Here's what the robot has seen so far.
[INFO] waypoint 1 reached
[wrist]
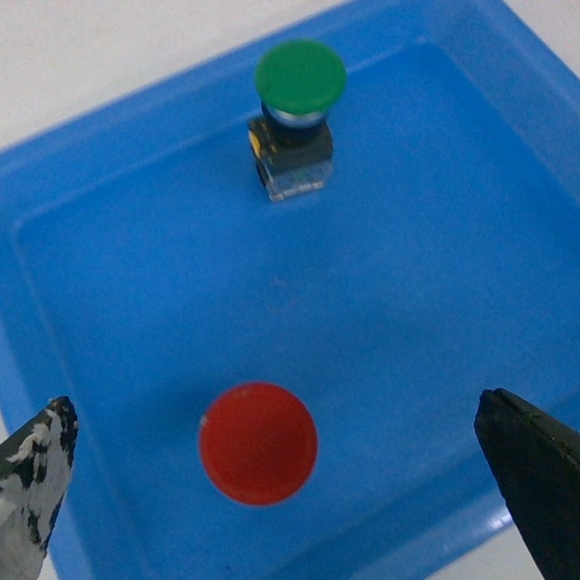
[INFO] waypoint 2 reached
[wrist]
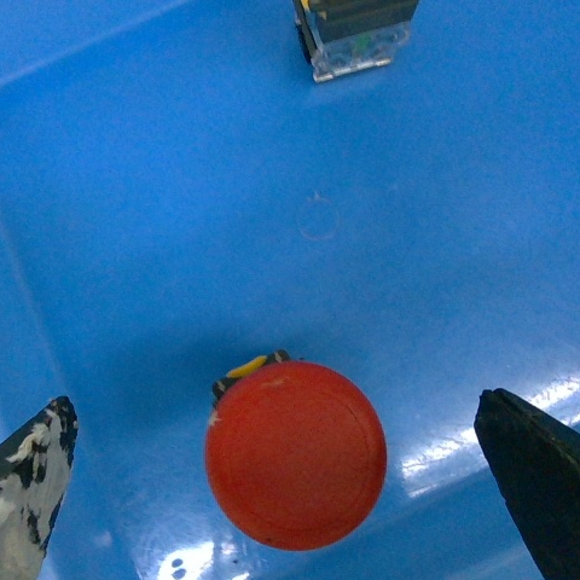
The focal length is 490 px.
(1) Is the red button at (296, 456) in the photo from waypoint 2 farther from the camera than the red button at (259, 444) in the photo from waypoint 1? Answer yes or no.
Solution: no
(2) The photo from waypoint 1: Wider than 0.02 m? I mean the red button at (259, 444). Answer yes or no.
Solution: yes
